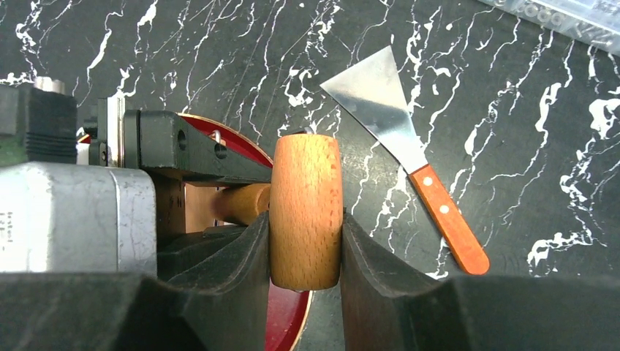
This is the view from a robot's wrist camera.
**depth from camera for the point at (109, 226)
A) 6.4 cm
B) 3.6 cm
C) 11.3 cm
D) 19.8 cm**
A

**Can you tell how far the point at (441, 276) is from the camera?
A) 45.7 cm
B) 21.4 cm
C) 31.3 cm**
C

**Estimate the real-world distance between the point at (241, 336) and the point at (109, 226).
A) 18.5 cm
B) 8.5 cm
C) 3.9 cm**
C

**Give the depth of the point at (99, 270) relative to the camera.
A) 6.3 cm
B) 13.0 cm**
A

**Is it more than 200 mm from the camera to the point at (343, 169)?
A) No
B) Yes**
B

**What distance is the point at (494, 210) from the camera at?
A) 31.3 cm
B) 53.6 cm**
A

